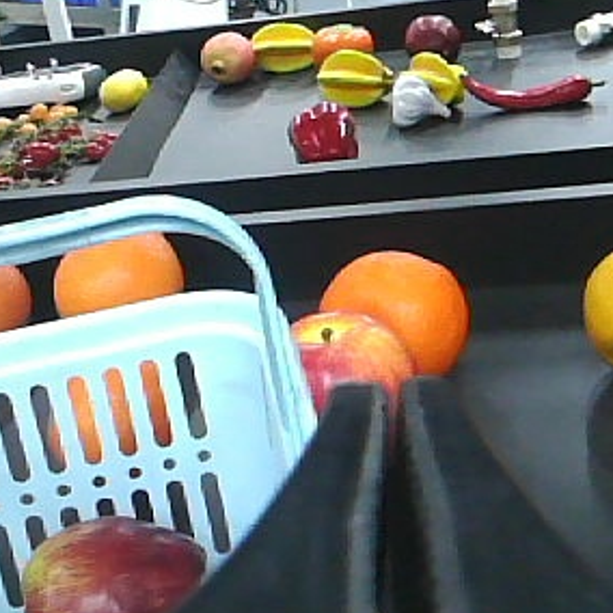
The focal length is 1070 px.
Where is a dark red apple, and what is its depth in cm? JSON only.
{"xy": [117, 570], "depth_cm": 45.1}
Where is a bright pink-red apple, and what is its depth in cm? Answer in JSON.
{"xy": [348, 346], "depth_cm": 59.0}
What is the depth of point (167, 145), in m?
1.29
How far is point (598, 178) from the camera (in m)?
0.89
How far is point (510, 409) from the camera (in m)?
0.66
